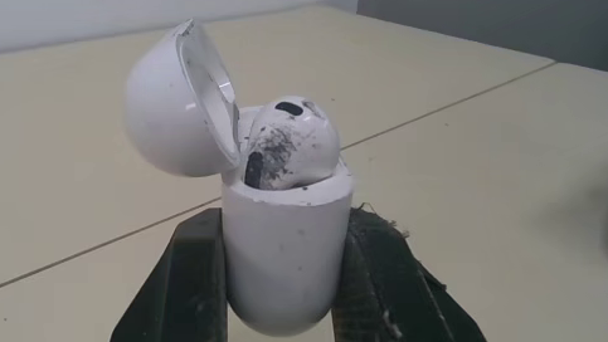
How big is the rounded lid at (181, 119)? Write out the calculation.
Actual span ≈ 2.0 cm
Edge pixels: (164, 36), (193, 175)
Span in pixels = √((193 - 164)² + (175 - 36)²) = 142 px
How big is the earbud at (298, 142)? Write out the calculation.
Actual span ≈ 1.3 cm
Edge pixels: (248, 142), (339, 142)
Span in pixels = 339 - 248 = 91 px
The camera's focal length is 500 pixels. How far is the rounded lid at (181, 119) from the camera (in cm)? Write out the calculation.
Depth = focal length × actual span / span in pixels = 500 × 2.0 / 142 = 7.0 cm
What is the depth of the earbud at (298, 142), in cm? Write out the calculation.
Depth = focal length × actual span / span in pixels = 500 × 1.3 / 91 = 7.1 cm
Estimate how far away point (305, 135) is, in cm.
7.1
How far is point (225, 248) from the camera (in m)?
0.079
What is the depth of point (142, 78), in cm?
6.8
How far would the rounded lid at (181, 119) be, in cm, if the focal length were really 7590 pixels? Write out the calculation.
Depth = focal length × actual span / span in pixels = 7590 × 2.0 / 142 = 106.9 cm
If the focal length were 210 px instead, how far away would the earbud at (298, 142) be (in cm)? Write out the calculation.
Depth = focal length × actual span / span in pixels = 210 × 1.3 / 91 = 3.0 cm
